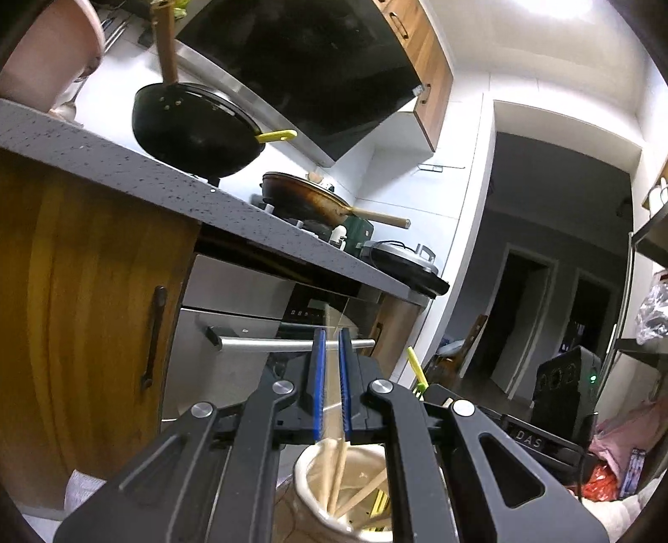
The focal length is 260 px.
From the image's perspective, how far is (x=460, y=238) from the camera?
1.086 metres

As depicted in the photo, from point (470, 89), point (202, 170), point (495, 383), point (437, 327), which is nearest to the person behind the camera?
point (202, 170)

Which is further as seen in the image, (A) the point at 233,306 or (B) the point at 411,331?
(B) the point at 411,331

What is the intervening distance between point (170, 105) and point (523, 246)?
3971mm

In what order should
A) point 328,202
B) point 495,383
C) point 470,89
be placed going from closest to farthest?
1. point 328,202
2. point 470,89
3. point 495,383

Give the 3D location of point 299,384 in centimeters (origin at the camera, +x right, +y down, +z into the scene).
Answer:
(-1.2, 3.9, 8.3)

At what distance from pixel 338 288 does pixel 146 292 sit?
0.439 metres

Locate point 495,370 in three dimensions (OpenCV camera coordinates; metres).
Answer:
(2.449, 1.490, 3.172)

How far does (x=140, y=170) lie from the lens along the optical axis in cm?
19.2

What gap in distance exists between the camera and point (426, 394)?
0.593 feet

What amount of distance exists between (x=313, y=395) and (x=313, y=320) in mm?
471

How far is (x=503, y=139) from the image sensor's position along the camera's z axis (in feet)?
6.407

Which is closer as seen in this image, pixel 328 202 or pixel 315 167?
pixel 328 202

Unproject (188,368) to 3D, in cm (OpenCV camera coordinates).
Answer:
(-22.2, 14.7, 33.2)

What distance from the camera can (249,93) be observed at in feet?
2.379

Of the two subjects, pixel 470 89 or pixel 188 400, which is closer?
pixel 188 400

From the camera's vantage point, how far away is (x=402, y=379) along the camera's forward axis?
1.100 meters

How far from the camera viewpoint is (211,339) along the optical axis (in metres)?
0.338

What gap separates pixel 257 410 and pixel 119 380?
0.333m

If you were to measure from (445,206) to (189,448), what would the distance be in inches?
51.27

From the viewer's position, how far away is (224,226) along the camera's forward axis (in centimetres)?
29.5

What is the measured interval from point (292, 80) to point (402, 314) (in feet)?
3.214

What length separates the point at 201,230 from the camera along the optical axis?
0.324 metres
